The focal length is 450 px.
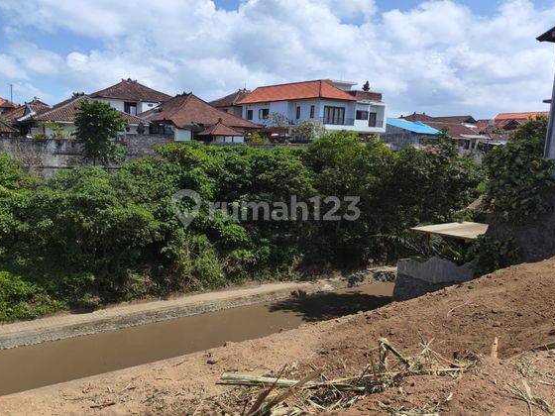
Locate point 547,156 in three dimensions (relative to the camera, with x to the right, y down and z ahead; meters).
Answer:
(5.76, -1.11, 9.80)

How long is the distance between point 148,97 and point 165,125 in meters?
9.73

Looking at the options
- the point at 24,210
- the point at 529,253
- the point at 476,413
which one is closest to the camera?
the point at 476,413

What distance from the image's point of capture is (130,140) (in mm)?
19150

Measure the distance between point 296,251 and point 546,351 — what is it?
11172mm

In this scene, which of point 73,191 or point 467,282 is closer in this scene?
point 467,282

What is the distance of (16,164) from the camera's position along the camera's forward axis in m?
14.8

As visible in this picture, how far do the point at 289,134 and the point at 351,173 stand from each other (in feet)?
53.0

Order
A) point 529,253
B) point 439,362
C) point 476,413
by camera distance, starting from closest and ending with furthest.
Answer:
point 476,413 < point 439,362 < point 529,253

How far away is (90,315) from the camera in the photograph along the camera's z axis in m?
11.1

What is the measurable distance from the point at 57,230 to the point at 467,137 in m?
34.7

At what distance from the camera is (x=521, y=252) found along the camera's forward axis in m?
9.94

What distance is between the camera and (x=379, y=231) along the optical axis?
16353 mm

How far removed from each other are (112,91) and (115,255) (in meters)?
24.6

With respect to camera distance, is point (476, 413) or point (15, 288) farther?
point (15, 288)

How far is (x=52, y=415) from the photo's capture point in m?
5.51

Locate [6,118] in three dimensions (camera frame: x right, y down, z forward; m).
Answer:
(-17.71, -5.86, 29.04)

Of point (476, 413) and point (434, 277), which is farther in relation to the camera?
point (434, 277)

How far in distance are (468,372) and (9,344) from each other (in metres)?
9.74

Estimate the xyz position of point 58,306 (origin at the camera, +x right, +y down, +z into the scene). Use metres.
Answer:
(-5.43, 2.45, 11.08)

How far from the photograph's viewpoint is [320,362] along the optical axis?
6.05 metres

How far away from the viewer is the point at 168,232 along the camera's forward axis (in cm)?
1287

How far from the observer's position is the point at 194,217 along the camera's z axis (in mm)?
13532
